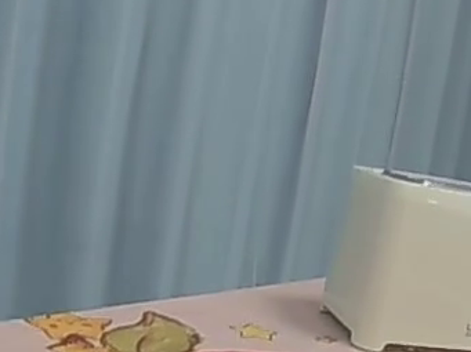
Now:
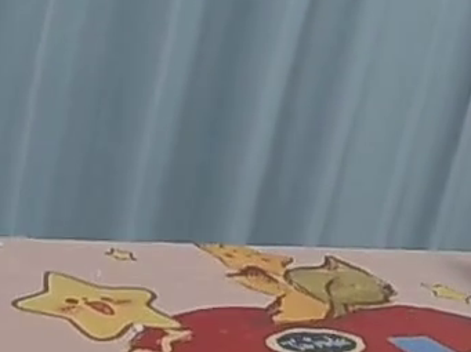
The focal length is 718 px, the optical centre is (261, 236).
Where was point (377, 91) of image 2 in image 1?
[215, 126]
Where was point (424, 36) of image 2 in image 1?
[255, 69]
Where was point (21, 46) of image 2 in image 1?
out of view
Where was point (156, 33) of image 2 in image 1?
out of view
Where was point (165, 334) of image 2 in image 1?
out of view
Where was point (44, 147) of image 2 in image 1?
out of view
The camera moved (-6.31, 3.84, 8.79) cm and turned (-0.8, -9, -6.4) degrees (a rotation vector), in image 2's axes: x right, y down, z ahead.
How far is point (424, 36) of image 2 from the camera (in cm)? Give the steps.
Same point in image 1: (255, 69)
Lens distortion: too large to triangulate
Estimated depth: about 137.3 cm
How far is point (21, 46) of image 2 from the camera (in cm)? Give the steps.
Same point in image 1: out of view, so can't triangulate
Estimated depth: about 87.5 cm
